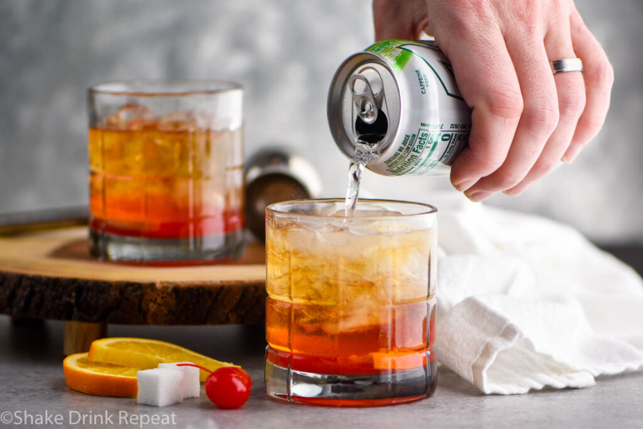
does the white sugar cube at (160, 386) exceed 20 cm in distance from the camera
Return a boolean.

true

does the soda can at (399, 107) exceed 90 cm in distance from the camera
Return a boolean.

false

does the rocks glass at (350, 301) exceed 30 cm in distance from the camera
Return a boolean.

true

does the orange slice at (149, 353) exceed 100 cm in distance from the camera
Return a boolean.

false

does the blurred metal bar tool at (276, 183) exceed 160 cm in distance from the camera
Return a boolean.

false

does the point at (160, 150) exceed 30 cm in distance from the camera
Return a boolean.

true

